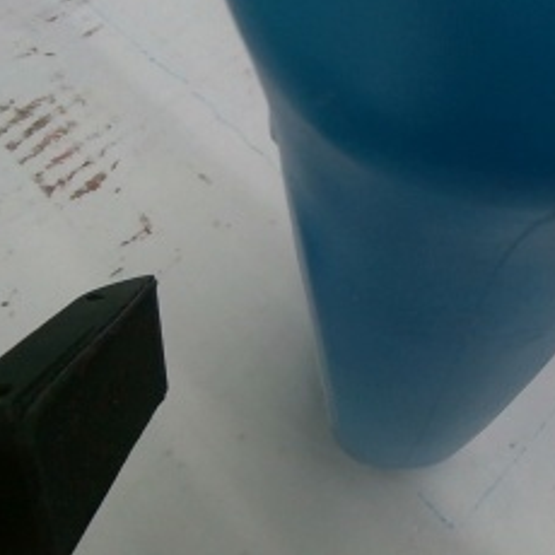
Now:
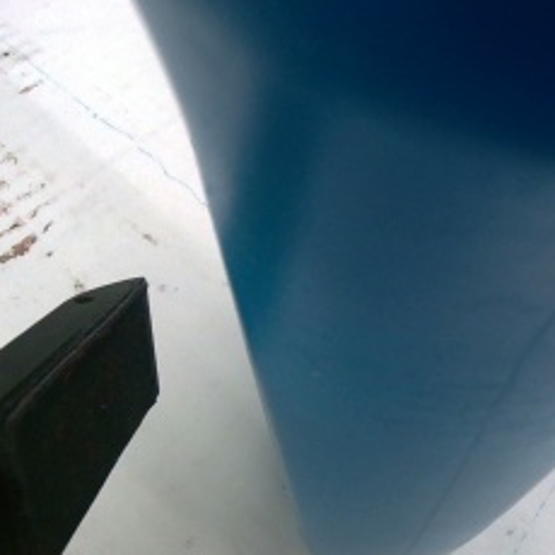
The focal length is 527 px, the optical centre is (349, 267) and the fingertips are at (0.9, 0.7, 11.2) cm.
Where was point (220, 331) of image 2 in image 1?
[271, 264]
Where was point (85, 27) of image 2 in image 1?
out of view
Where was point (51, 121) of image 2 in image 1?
[113, 65]
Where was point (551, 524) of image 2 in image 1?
[550, 440]
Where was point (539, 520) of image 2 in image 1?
[539, 436]
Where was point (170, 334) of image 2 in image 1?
[223, 265]
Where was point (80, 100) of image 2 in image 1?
[138, 44]
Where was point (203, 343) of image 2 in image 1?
[253, 274]
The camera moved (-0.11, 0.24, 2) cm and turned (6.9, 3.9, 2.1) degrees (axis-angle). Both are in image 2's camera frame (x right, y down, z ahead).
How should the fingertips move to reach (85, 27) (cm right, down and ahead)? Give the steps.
Same point in image 1: out of view, so can't triangulate
Depth by eye ≈ 27.1 cm
Right of the camera ≈ -13.7 cm
Down from the camera ≈ -12.5 cm
Offset = (right, down, depth) − fingertips = (-13.7, -12.5, 27.1) − (0.9, 0.7, 11.2) = (-14.6, -13.2, 15.9) cm
Between the fingers? no
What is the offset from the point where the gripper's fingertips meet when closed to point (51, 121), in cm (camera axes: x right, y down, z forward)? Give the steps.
Same point in image 1: (113, 65)
Lens distortion: small
Without the rotation = (113, 65) rotated by (-6.9, -3.9, -2.1) degrees = (72, 139)
Shift in x = 72 − 51 = 21 px
Pixels from centre = 72 − 349 = -277 px
Depth = (focal length × move right − pixels from centre × move ahead) ÷ shift = (527 × (-0.11) − (-277) × 2) ÷ 21 = (-57.97 − (-554)) ÷ 21 = 496.03 ÷ 21 = 23.6 cm
Right of the camera ≈ -13.5 cm
Down from the camera ≈ -6.6 cm
Offset = (right, down, depth) − fingertips = (-13.5, -6.6, 23.6) − (0.9, 0.7, 11.2) = (-14.4, -7.3, 12.4) cm
Between the fingers? no
